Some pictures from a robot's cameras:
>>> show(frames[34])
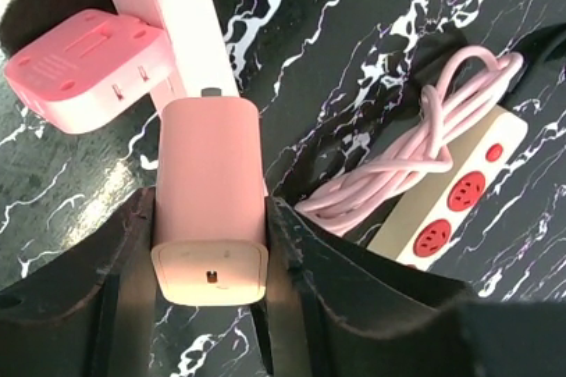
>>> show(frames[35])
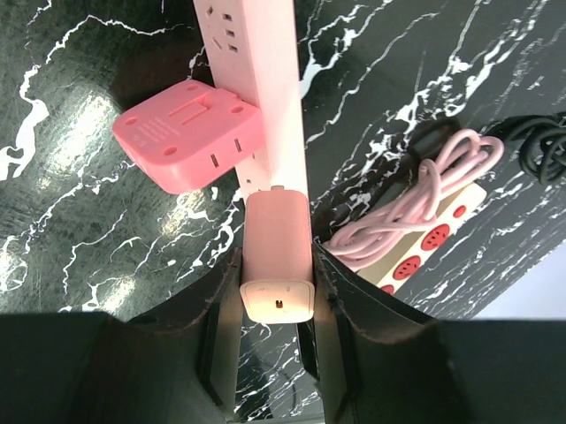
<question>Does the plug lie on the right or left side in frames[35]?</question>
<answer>left</answer>
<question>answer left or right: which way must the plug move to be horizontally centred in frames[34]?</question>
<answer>right</answer>
